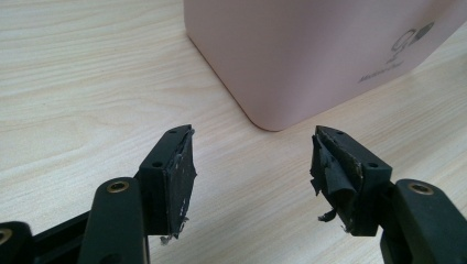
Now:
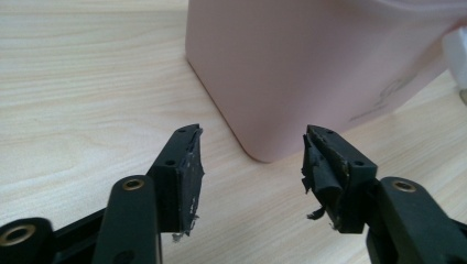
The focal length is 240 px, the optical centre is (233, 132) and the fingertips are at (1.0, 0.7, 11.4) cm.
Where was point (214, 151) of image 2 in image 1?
[219, 123]
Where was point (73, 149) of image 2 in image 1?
[81, 129]
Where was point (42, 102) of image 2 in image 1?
[49, 88]
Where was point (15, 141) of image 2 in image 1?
[27, 125]
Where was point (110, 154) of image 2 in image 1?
[117, 132]
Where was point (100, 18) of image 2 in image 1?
[99, 2]
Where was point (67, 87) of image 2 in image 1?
[72, 71]
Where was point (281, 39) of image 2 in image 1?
out of view
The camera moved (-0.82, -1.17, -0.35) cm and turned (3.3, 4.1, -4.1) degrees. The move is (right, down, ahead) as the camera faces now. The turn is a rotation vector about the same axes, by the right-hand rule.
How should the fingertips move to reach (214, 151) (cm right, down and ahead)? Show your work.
Match in image 1: (219, 123)
Lens distortion: small
With the camera's turn undone = (219, 123) rotated by (-3.3, -4.1, 4.1) degrees = (202, 135)
Disparity in y = 135 - 151 = -16 px
Pixels from centre = 135 - 132 = 3 px
Depth = (focal length * move down - pixels from centre * move ahead) / disparity = (240 * (-1.17) - 3 * (-0.35)) / (-16) = (-280.8 - (-1.05)) / (-16) = -279.75 / (-16) = 17.5 cm
Right of the camera = (x - centre x) * depth / focal length = (214 - 233) * 17.5 / 240 = -1.4 cm
Down from the camera = (y - centre y) * depth / focal length = (151 - 132) * 17.5 / 240 = 1.4 cm
From the fingertips = (right, down, depth) - fingertips = (-1.4, 1.4, 17.5) - (1.0, 0.7, 11.4) = (-2.4, 0.7, 6.1) cm
Between the fingers? no
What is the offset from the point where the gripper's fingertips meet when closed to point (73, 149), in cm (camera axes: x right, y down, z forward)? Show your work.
Match in image 1: (81, 129)
Lens distortion: small
With the camera's turn undone = (81, 129) rotated by (-3.3, -4.1, 4.1) degrees = (56, 131)
Disparity in y = 131 - 149 = -18 px
Pixels from centre = 131 - 132 = -1 px
Depth = (focal length * move down - pixels from centre * move ahead) / disparity = (240 * (-1.17) - (-1) * (-0.35)) / (-18) = (-280.8 - 0.35) / (-18) = -281.15 / (-18) = 15.6 cm
Right of the camera = (x - centre x) * depth / focal length = (73 - 233) * 15.6 / 240 = -10.4 cm
Down from the camera = (y - centre y) * depth / focal length = (149 - 132) * 15.6 / 240 = 1.1 cm
From the fingertips = (right, down, depth) - fingertips = (-10.4, 1.1, 15.6) - (1.0, 0.7, 11.4) = (-11.4, 0.4, 4.2) cm
Between the fingers? no
